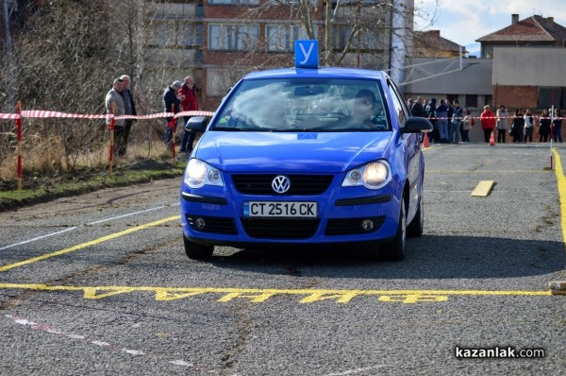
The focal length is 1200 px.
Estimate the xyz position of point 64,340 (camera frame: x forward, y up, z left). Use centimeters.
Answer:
(649, -83, 118)

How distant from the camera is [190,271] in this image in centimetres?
920

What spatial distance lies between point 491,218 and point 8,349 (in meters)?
7.82

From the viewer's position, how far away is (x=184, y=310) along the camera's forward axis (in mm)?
7418

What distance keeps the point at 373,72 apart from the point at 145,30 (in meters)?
46.4

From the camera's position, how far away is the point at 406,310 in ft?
24.1

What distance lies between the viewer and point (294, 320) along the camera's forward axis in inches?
277

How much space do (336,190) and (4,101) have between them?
621 inches

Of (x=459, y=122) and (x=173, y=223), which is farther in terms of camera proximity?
(x=459, y=122)

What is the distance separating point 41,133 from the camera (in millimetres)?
21562

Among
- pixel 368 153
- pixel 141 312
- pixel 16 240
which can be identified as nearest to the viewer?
pixel 141 312

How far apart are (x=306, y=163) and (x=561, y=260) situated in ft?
7.40

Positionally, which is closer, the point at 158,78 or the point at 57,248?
the point at 57,248

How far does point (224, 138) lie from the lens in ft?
33.4

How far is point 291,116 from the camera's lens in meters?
10.6

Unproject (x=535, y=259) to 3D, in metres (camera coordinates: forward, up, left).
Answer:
(9.75, -0.58, -2.06)

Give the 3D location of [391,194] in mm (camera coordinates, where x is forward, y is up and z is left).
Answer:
(9484, -49, -856)

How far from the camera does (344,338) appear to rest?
6480 millimetres

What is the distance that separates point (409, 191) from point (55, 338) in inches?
181

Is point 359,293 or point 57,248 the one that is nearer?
point 359,293

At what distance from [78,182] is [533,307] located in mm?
13028

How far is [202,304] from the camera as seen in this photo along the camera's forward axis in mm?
7617

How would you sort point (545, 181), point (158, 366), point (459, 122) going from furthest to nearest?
point (459, 122), point (545, 181), point (158, 366)
